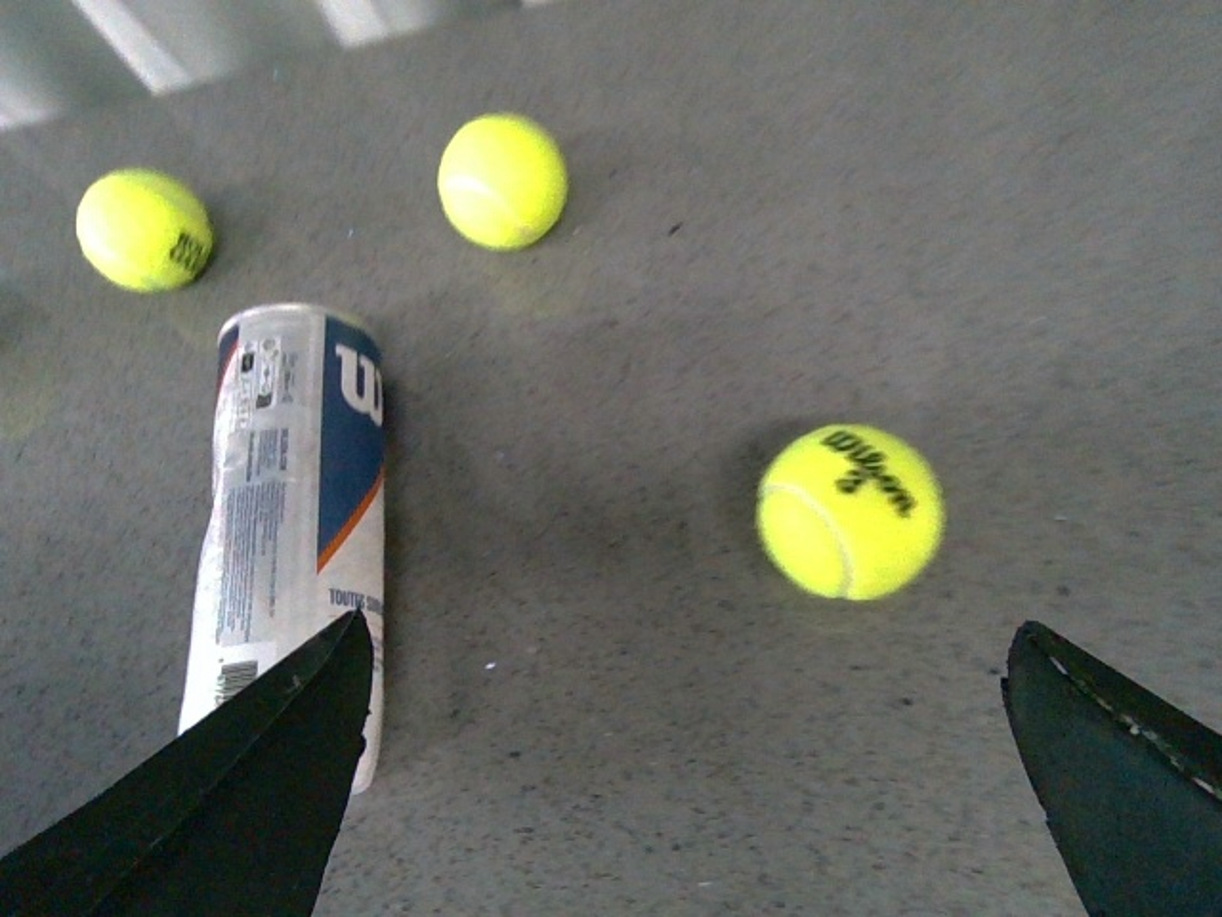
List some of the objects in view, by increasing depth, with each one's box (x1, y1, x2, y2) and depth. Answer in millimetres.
1. yellow tennis ball: [756, 424, 945, 600], 266 mm
2. yellow tennis ball: [437, 113, 567, 250], 383 mm
3. yellow tennis ball: [76, 168, 214, 292], 425 mm

